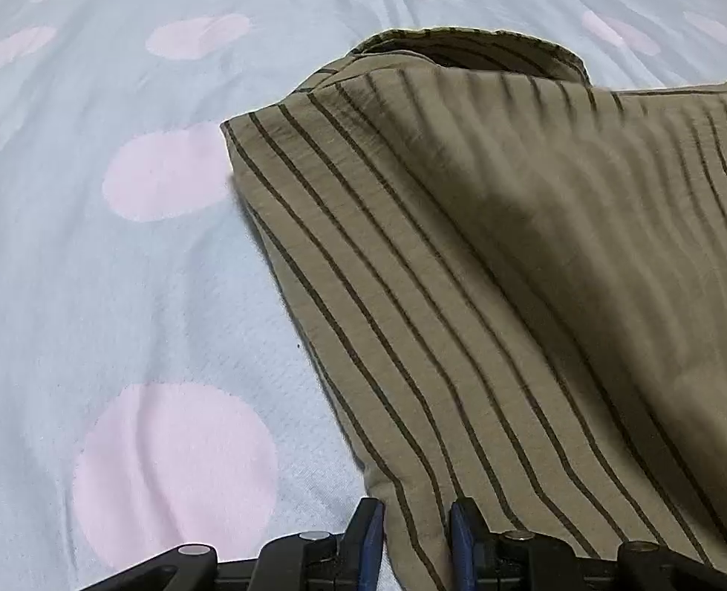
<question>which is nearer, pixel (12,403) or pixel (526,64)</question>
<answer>Pixel (12,403).</answer>
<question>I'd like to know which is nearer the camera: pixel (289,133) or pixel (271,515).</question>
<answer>Pixel (271,515).</answer>
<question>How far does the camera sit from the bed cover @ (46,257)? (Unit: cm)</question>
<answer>22.6 cm.</answer>
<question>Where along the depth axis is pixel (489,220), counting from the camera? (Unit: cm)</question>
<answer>17.9 cm.</answer>
